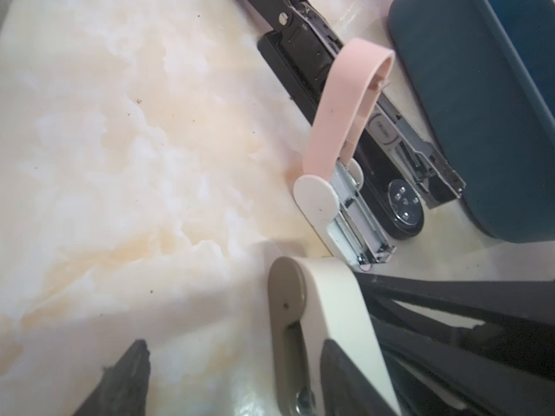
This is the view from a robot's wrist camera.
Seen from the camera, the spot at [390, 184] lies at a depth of 187 millimetres.
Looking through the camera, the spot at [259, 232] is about 142 millimetres away.
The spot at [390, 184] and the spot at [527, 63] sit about 251 millimetres from each other.
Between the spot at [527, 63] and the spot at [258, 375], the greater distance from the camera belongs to the spot at [527, 63].
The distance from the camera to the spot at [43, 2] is 112 millimetres.
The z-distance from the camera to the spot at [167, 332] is 107 millimetres.
